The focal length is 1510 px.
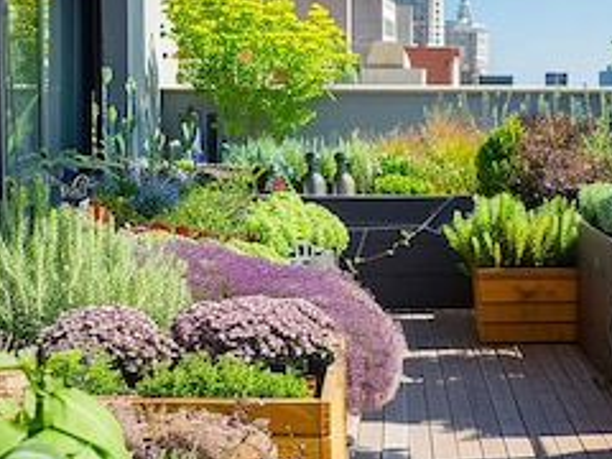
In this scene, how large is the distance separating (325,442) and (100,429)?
184 cm

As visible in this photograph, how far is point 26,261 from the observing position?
4.44m

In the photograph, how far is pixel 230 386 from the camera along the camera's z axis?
3.67 meters

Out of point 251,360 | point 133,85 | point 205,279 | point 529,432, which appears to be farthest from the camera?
point 133,85

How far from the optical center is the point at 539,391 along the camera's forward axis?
6.63m

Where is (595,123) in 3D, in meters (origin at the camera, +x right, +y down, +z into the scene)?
(1.81, -0.66, 9.32)

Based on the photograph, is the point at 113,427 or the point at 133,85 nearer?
the point at 113,427

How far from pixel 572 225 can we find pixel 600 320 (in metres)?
0.90

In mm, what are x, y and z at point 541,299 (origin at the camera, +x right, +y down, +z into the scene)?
(1240, 372, 7873)

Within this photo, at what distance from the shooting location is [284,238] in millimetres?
6899

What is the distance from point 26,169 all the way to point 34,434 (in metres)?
5.87

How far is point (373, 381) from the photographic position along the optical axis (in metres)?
4.39

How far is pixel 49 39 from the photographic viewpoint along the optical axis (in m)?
8.24

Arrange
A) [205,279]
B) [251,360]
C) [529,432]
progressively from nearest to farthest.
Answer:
[251,360] → [205,279] → [529,432]

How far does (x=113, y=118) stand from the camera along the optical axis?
924 cm

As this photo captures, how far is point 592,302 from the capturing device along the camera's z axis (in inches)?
288

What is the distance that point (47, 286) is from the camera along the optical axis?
4.27 m

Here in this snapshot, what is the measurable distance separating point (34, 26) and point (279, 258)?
2235mm

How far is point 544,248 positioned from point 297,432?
445cm

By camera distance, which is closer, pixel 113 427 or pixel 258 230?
pixel 113 427

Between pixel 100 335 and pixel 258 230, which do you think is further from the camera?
pixel 258 230

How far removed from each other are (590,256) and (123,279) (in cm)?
358

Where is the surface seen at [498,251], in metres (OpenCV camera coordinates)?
(1.02, 0.12, 7.95)
